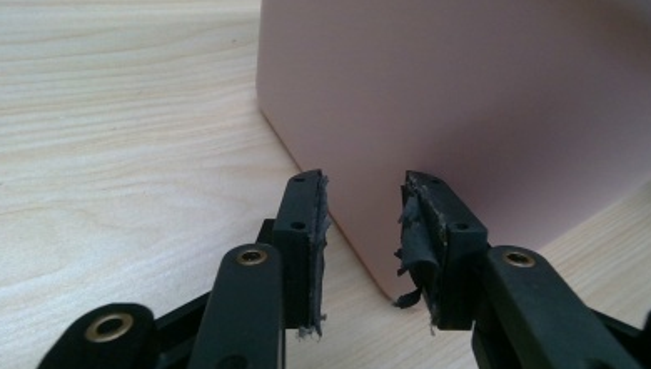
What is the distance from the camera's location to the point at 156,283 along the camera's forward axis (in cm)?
13.3

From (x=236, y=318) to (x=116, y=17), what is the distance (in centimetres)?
23.2

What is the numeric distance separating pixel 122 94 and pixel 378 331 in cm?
16.5

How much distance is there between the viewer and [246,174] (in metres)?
0.171

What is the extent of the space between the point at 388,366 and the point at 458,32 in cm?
11.5

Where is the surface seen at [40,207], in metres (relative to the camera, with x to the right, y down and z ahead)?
(-0.109, 0.009, 0.141)

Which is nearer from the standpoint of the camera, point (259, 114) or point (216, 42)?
point (259, 114)

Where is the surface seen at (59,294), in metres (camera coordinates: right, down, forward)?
(-0.090, 0.037, 0.124)

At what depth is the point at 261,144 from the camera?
18.3 centimetres

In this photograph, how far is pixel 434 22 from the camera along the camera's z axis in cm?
7.6

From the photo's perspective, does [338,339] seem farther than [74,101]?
No

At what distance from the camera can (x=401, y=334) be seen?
0.461 ft

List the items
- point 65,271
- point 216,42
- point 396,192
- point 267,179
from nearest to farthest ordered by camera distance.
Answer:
point 396,192 → point 65,271 → point 267,179 → point 216,42

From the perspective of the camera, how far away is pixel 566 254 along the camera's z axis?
186 millimetres

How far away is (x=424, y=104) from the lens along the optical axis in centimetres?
8.6

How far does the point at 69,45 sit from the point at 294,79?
137mm

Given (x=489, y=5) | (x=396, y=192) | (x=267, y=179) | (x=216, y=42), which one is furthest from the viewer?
(x=216, y=42)

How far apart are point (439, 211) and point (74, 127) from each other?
0.167 meters

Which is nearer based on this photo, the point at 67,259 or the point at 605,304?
the point at 67,259

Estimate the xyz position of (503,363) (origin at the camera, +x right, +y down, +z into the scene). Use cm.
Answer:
(3.2, 3.2, 6.4)

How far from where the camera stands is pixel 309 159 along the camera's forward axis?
165 millimetres

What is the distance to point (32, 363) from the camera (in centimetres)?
11.2

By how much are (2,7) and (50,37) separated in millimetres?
35
